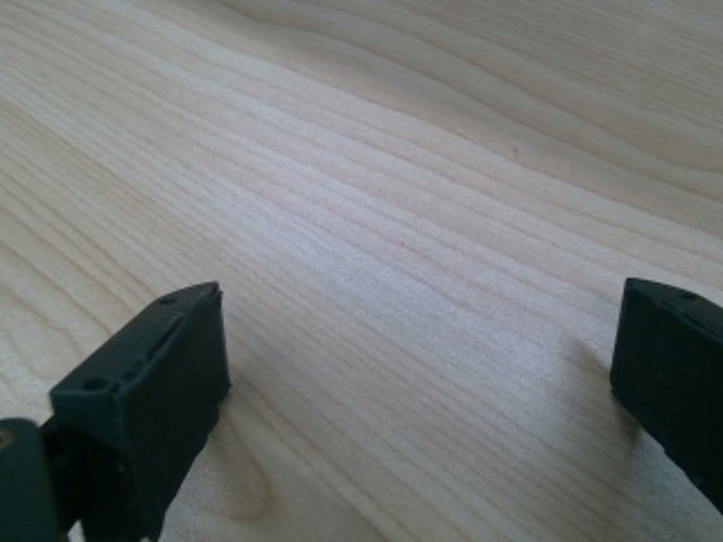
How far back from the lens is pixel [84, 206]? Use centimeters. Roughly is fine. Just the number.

12

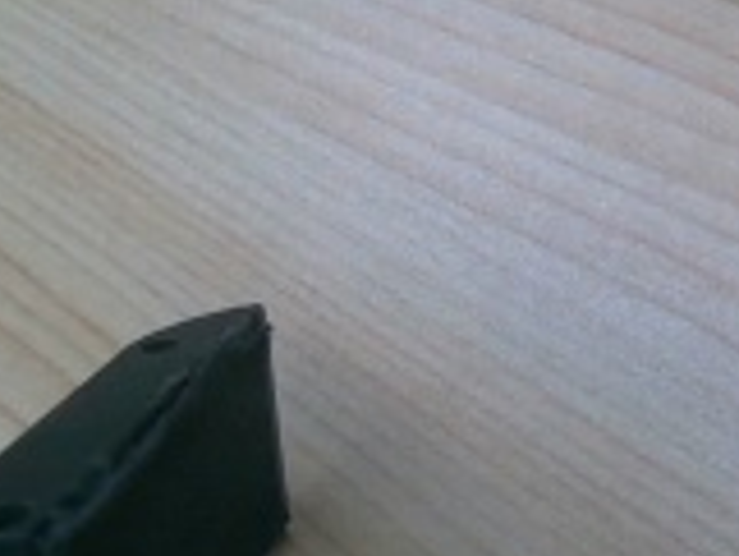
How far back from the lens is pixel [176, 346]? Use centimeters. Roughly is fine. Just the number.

8

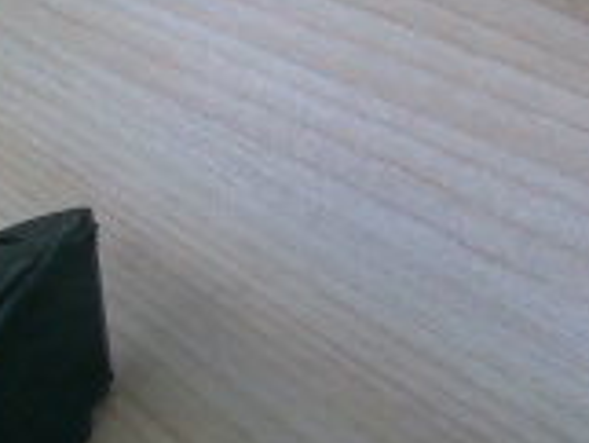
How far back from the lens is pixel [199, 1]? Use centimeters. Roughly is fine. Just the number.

13

